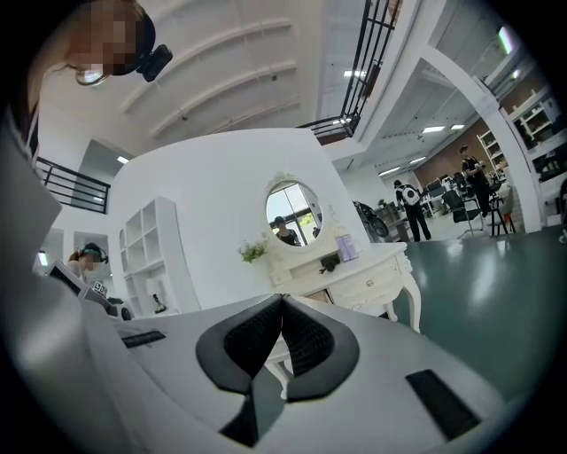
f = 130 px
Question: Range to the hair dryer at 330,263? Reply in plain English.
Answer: I'd estimate 74.8 cm.

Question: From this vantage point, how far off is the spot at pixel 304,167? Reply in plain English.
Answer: About 111.1 cm from the camera.

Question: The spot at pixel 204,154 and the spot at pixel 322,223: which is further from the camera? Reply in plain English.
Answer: The spot at pixel 204,154 is further away.

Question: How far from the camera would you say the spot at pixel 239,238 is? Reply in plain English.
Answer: Roughly 109.6 cm from the viewpoint.

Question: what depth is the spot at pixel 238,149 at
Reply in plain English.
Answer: That's 122.5 cm.

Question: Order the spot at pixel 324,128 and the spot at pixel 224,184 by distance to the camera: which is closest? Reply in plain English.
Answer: The spot at pixel 224,184, I think.

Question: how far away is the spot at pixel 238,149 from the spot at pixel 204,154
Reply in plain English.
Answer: About 44.2 cm apart.

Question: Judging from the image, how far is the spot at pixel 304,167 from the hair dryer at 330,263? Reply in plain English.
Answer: Just about 83.0 cm.

